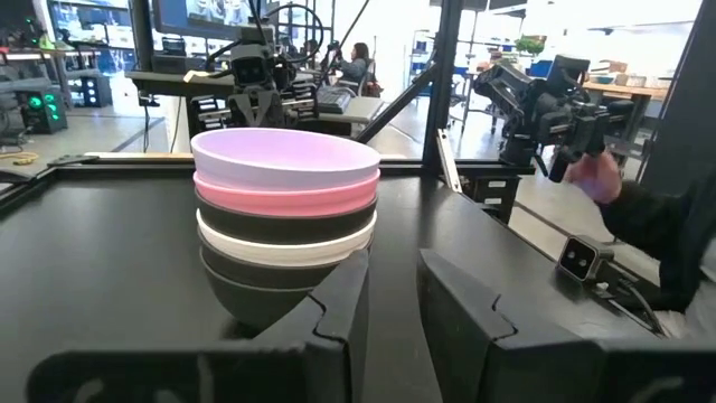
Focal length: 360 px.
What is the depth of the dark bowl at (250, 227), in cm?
27.1
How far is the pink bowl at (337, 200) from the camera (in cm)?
26.4
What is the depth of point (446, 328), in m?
0.079
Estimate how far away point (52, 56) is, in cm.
469.4
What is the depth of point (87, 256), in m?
0.415
